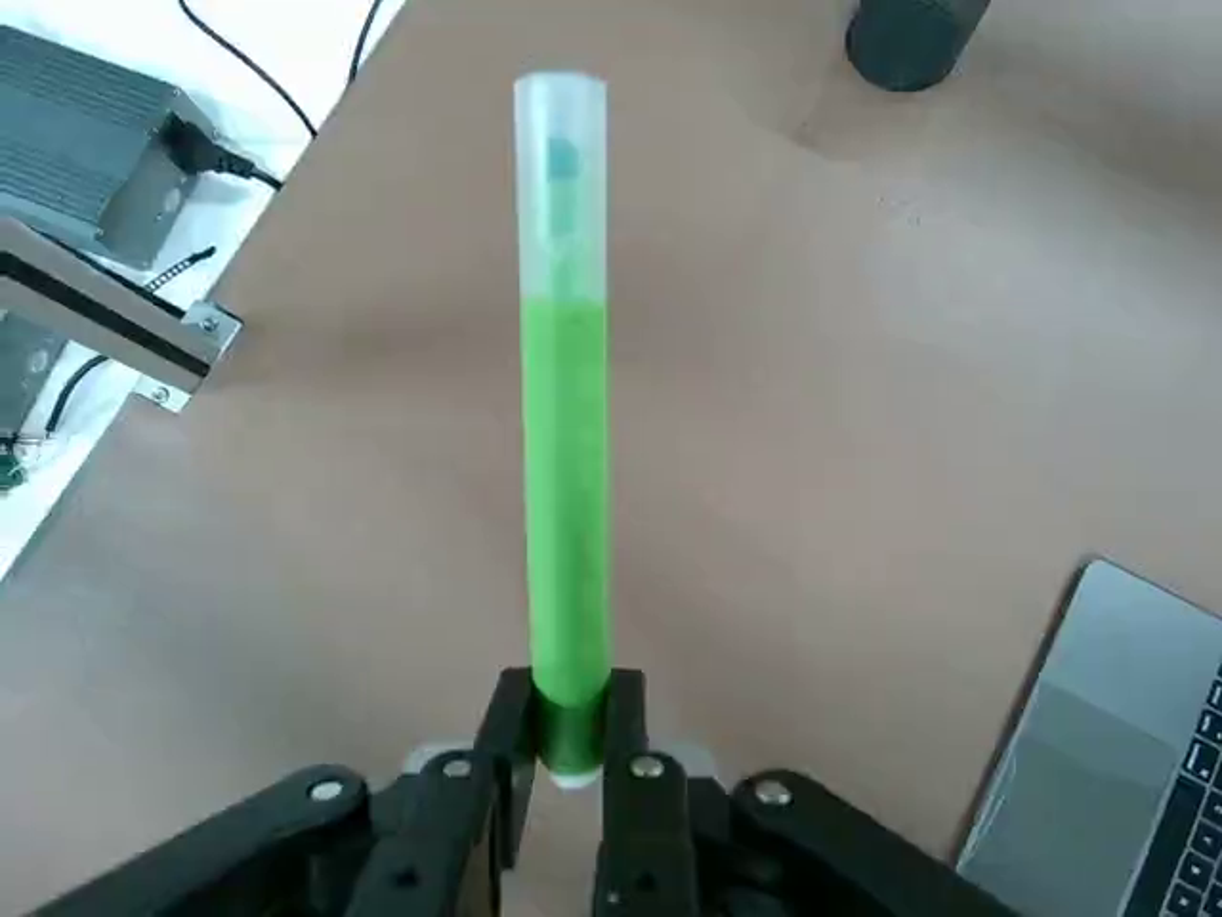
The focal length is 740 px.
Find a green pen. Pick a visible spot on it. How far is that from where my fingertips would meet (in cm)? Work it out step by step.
Where the fingertips would meet: pixel (575, 709), depth ≈ 15.6 cm
Green pen: pixel (558, 106), depth ≈ 11.6 cm
Forward = object depth − fingertip depth = 11.6 − 15.6 = -4.0 cm
Right of the fingertips ≈ -0.1 cm
Down from the fingertips ≈ -10.8 cm
Straight-line distance = √(forward² + right² + down²) = √((-4.0)² + (-0.1)² + (-10.8)²) = 11.5 cm
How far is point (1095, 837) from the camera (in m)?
0.433
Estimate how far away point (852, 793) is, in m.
0.447
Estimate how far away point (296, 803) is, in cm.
9.9
